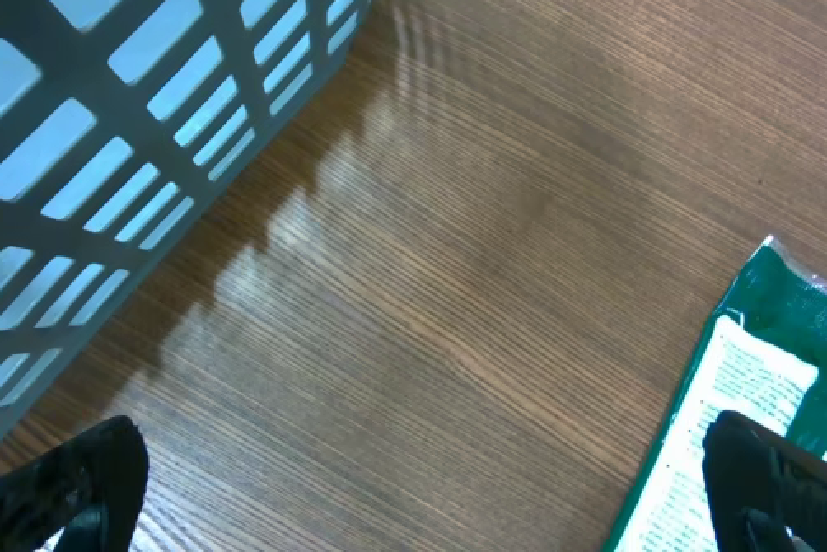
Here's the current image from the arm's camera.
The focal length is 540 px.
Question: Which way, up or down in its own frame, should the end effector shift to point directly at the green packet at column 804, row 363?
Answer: Down

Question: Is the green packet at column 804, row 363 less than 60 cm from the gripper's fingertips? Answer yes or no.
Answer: Yes

